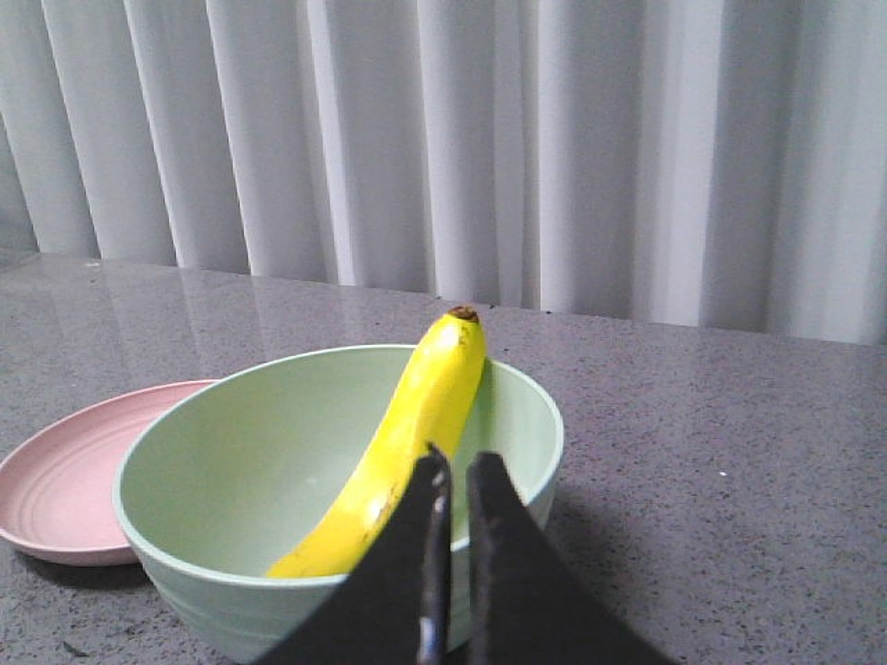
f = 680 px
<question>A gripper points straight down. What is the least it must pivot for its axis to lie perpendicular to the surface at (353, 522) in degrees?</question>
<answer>20</answer>
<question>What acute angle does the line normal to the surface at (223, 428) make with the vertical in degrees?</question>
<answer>74</answer>
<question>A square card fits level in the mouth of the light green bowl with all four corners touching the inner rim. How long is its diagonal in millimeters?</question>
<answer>184</answer>
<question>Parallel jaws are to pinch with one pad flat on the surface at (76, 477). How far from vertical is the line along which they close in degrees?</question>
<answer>4</answer>
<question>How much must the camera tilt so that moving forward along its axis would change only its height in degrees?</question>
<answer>68</answer>
